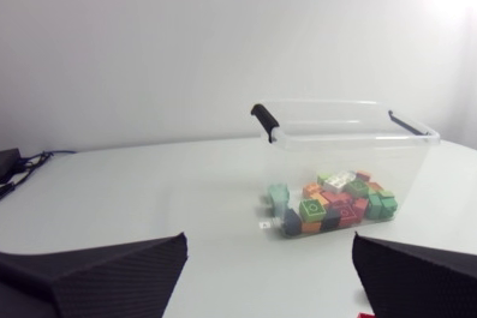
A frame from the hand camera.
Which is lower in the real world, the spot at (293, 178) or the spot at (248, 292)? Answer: spot at (248, 292)
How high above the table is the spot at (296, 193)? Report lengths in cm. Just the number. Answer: 9.2
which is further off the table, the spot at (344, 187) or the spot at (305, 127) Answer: spot at (305, 127)
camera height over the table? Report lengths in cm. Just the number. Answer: 29.8
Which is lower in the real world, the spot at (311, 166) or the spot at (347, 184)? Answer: spot at (347, 184)
